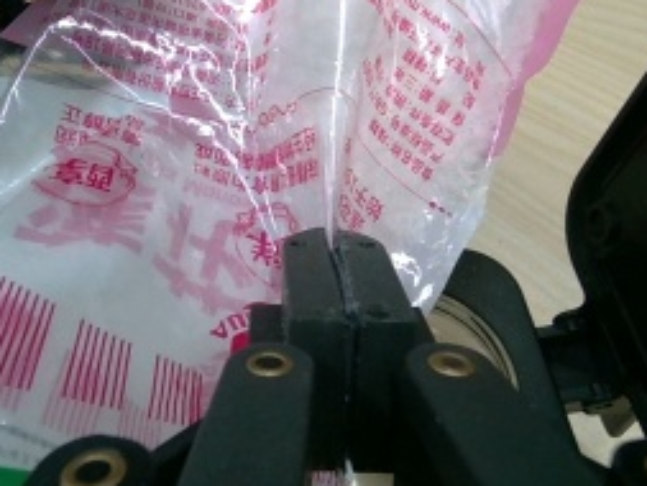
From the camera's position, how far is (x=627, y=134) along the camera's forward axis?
0.401 feet

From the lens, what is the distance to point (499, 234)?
25.5cm

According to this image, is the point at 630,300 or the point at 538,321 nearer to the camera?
the point at 630,300

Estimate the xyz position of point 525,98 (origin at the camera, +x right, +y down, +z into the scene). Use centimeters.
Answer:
(10.4, -7.5, 29.6)

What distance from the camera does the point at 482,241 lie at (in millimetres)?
254

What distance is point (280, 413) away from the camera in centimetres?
6.3

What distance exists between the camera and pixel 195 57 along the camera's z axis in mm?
132

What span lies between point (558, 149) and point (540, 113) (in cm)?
2.5

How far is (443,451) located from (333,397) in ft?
0.075

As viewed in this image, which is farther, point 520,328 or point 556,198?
point 556,198

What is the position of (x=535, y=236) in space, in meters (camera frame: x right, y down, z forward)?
(0.093, -0.003, 0.252)

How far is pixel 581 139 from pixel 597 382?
17.5 cm

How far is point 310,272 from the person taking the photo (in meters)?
0.092

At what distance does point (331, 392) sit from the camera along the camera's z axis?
0.267 feet

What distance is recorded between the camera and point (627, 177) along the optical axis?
0.413 feet

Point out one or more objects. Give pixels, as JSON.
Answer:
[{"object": "bag", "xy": [126, 226]}]
